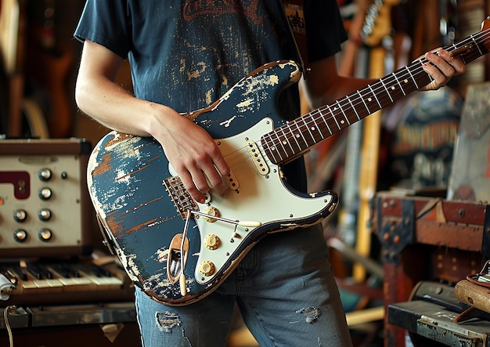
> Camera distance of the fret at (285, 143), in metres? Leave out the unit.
1.76
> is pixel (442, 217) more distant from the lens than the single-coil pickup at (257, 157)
yes
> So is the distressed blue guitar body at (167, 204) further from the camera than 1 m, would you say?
yes
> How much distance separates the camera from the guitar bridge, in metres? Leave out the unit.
1.76
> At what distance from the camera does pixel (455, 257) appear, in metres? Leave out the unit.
2.26
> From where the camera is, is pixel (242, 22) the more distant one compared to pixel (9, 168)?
no
